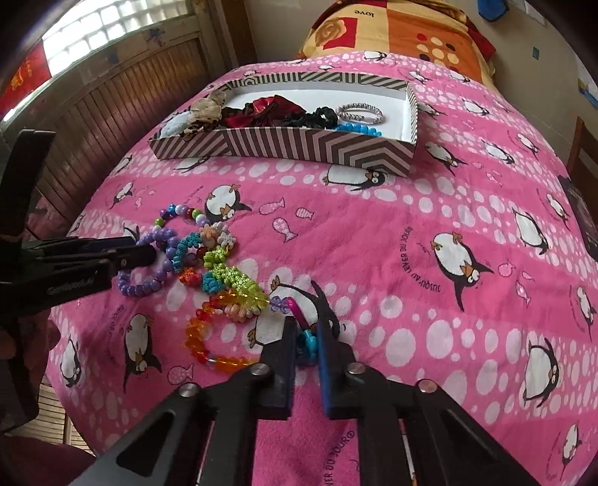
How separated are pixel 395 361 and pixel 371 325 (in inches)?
1.00

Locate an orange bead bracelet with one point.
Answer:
(202,343)

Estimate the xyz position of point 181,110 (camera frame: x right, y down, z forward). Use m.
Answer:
(-0.249, -0.320, 0.351)

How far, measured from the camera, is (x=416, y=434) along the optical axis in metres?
0.051

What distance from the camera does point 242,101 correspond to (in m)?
0.320

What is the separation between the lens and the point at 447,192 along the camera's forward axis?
16.6 cm

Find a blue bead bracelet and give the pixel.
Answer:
(359, 128)

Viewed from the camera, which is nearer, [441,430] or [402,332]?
[441,430]

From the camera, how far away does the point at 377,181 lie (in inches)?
7.05

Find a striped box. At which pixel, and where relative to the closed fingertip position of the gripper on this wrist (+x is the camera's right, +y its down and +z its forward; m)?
(291, 144), offset (-0.009, -0.144, 0.057)

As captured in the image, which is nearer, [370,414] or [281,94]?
[370,414]

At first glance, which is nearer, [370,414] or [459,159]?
[370,414]

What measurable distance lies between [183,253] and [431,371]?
176mm

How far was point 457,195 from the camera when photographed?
0.535 feet

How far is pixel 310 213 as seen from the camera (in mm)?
168

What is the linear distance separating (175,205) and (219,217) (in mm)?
61

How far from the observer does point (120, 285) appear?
152 millimetres

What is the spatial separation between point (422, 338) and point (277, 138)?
193mm

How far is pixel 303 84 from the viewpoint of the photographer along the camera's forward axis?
0.304 m

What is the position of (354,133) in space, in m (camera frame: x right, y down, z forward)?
(0.042, -0.103, 0.156)
